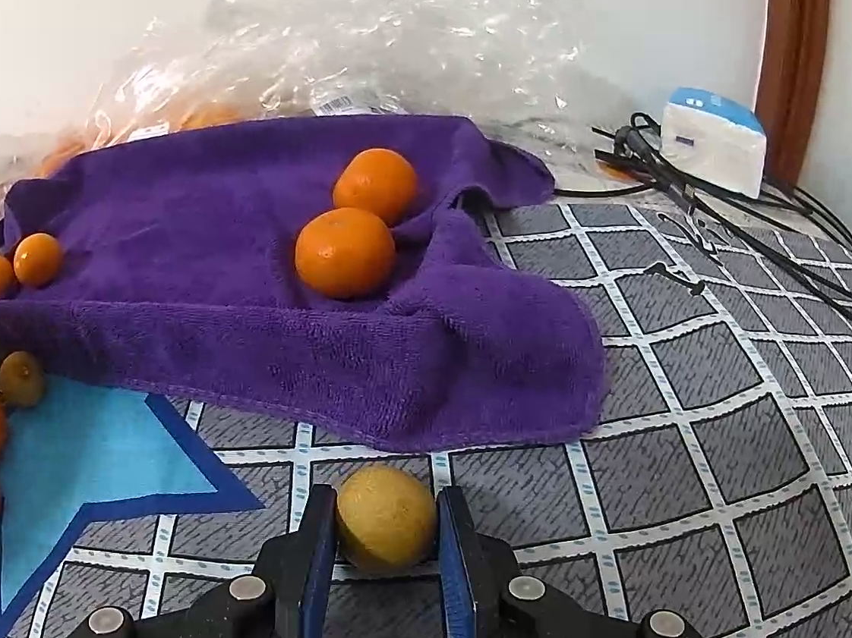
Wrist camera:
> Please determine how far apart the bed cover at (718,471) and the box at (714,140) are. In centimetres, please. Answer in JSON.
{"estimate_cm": 28.8}
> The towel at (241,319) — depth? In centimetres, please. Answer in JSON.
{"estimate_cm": 13.4}
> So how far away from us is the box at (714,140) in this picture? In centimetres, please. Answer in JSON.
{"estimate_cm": 25.7}
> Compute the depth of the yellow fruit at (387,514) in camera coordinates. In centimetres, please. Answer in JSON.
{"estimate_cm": 10.3}
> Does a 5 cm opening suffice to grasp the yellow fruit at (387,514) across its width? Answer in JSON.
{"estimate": true}
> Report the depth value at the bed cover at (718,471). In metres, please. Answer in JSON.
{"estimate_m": 0.123}
